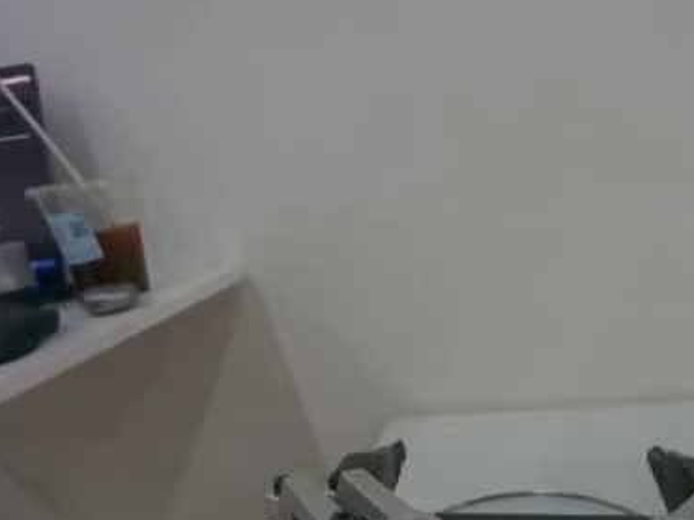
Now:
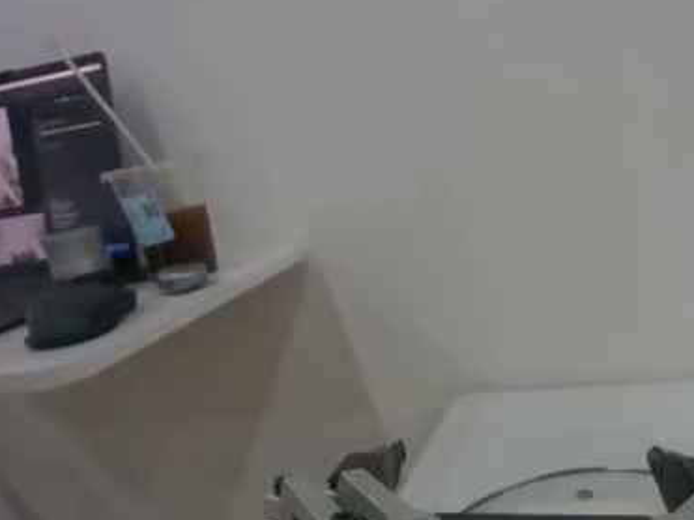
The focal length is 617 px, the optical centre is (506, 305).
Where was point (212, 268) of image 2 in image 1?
[143, 288]
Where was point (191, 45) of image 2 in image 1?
[128, 62]
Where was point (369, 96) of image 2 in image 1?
[310, 120]
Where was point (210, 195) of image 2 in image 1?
[144, 211]
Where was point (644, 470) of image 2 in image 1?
[571, 494]
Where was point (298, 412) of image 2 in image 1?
[232, 434]
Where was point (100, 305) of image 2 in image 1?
[18, 327]
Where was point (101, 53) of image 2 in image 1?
[31, 65]
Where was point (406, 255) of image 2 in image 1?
[345, 278]
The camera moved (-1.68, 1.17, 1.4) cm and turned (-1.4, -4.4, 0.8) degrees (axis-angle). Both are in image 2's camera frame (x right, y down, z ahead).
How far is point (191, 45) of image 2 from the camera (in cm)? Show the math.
Same point in image 1: (128, 62)
Lens distortion: small
Corrected for the turn = (128, 62) rotated by (1.4, 4.4, -0.8) degrees = (184, 60)
Shift in y = 60 - 45 = 15 px
Pixels from centre = 60 - 305 = -245 px
Depth = (focal length * move down - pixels from centre * move ahead) / shift = (617 * 1.17 - (-245) * 1.4) / 15 = (721.89 - (-343)) / 15 = 1064.89 / 15 = 71.0 cm
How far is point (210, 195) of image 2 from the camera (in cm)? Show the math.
Same point in image 1: (144, 211)
Lens distortion: small
Corrected for the turn = (144, 211) rotated by (1.4, 4.4, -0.8) degrees = (203, 204)
Shift in y = 204 - 195 = 9 px, too small to triangulate
Estimated depth ~ 76.5 cm
